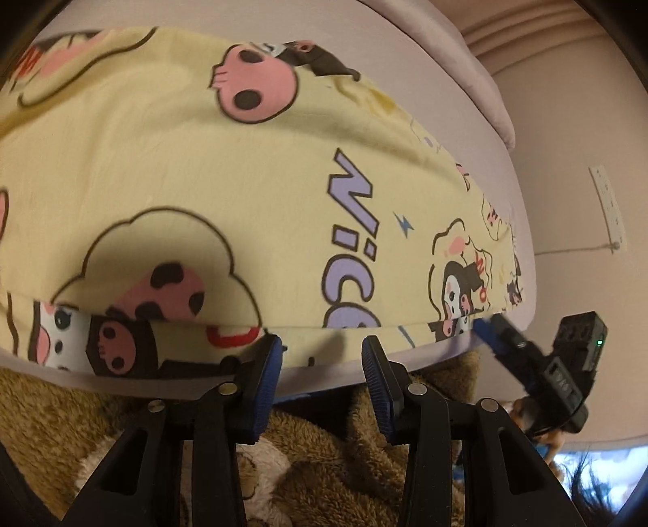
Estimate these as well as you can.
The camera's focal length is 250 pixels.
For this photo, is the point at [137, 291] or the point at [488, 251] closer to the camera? The point at [137, 291].
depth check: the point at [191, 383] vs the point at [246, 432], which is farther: The point at [191, 383].
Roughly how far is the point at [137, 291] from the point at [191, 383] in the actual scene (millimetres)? 46 millimetres.
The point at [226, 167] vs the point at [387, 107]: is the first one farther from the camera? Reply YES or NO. NO.
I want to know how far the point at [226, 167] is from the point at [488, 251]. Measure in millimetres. 323 millimetres.
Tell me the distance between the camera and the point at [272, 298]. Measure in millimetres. 117 millimetres.
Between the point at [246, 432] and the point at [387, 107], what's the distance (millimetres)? 253 millimetres.
